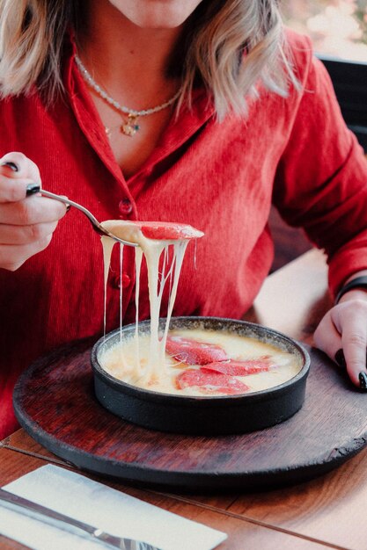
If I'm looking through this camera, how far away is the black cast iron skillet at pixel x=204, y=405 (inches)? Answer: About 34.9 inches from the camera.
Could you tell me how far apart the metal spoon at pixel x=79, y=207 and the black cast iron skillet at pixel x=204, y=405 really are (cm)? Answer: That's roughly 18.9 centimeters.
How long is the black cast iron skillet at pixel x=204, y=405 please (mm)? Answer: Probably 166 millimeters.
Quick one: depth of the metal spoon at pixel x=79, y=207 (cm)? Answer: Roughly 92.1 centimeters from the viewpoint.
